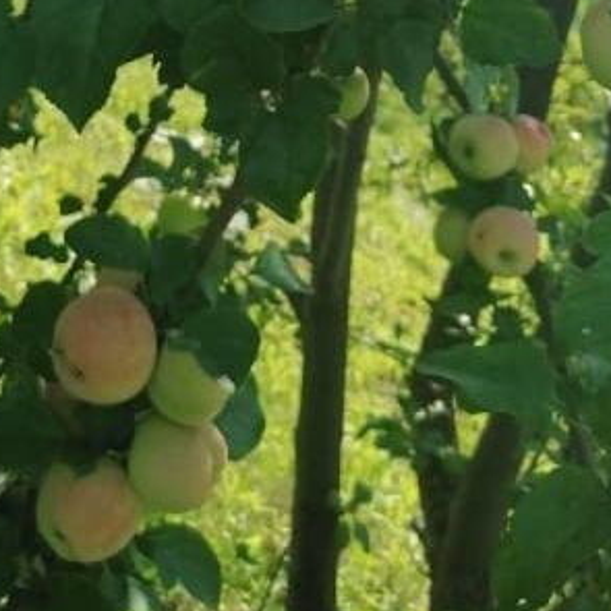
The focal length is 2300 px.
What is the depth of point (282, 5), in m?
1.09
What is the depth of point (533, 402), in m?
1.03
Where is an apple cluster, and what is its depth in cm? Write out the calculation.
Pixel: (160, 431)
Edge pixels: (114, 554), (127, 278)
Size in pixels = sqrt((127 - 114)^2 + (554 - 278)^2) = 276 px
True size ≈ 16.1 cm
Depth = focal length * true size / size in pixels = 2300 * 16.1 / 276 = 134.2 cm
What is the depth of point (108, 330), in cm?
132.1
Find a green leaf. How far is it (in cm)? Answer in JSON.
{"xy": [88, 32], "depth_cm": 110.8}
